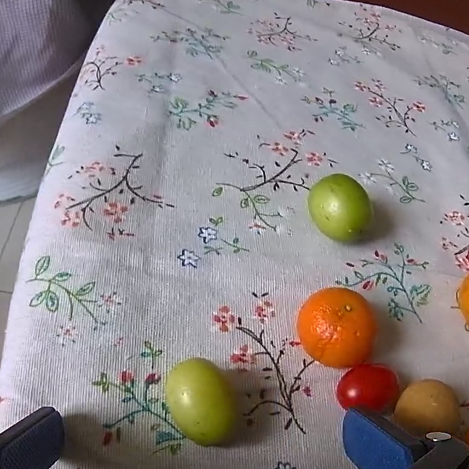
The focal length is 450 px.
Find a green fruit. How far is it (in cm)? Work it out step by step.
Location: (201, 391)
Opposite edges: (185, 360), (220, 446)
Size in pixels = √((220 − 185)² + (446 − 360)²) = 93 px
Real size ≈ 3.2 cm
Depth = focal length × real size / size in pixels = 450 × 3.2 / 93 = 15.5 cm
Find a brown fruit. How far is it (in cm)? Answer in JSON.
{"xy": [427, 406], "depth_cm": 15.3}
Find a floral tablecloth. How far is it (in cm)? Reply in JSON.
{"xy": [178, 85], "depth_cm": 25.5}
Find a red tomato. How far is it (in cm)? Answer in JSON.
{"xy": [367, 387], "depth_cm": 16.0}
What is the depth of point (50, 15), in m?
0.39
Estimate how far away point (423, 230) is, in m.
0.23
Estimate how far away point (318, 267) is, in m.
0.20
